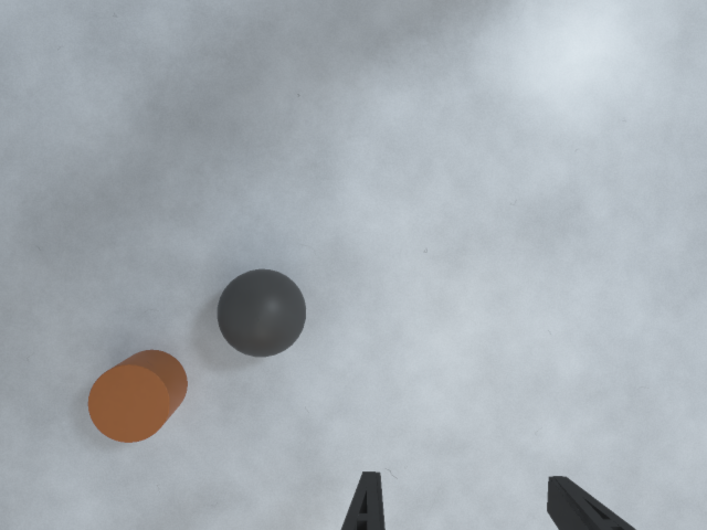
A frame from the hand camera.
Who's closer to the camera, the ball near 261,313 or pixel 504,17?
the ball near 261,313
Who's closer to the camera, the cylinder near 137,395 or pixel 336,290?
the cylinder near 137,395
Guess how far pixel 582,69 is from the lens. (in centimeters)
26.4 cm
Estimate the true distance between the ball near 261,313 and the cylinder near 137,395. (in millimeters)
71 mm
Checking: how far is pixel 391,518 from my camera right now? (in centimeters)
26.8 cm
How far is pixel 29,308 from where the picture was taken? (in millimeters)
248 mm
